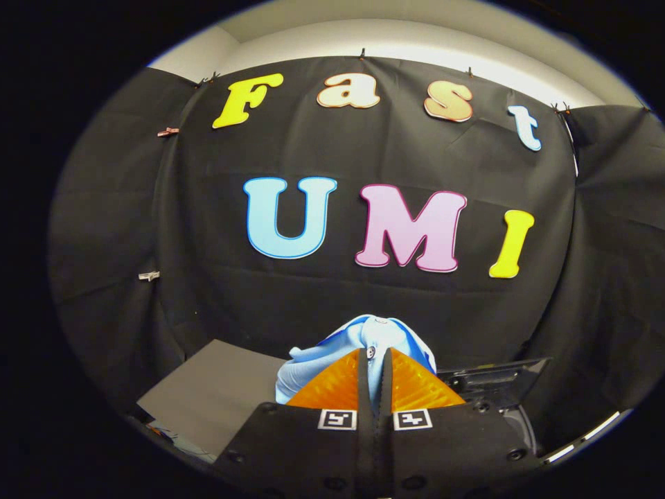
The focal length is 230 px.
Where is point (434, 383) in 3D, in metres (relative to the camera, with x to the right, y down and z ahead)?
(0.045, 0.073, 0.081)

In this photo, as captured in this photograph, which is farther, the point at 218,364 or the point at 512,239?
the point at 512,239

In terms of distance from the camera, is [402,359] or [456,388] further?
[456,388]

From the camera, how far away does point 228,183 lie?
2.602ft

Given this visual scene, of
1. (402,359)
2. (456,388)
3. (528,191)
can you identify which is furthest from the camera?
(528,191)

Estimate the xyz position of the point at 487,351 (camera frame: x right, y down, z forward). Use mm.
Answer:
(692, 550, 767)

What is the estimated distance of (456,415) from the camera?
4.9cm

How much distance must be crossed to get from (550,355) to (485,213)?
85.7cm

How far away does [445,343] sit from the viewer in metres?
0.79

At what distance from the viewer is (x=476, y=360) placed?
782 millimetres

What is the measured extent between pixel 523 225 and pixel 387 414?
948 mm

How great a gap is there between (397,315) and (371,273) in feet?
0.71

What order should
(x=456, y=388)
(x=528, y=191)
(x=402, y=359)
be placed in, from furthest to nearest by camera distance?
(x=528, y=191), (x=456, y=388), (x=402, y=359)

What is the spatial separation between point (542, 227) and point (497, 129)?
0.51m

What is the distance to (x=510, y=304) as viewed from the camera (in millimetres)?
716

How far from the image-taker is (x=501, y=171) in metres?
0.63

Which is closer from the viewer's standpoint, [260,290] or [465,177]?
[465,177]

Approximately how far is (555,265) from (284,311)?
47.90 inches

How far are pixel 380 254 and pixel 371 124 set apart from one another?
0.54 m

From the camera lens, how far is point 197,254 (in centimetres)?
87.1

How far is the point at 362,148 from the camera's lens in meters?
0.70

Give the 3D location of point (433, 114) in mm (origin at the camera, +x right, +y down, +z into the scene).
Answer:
(335, -584, 637)

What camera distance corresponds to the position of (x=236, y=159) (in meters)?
0.77
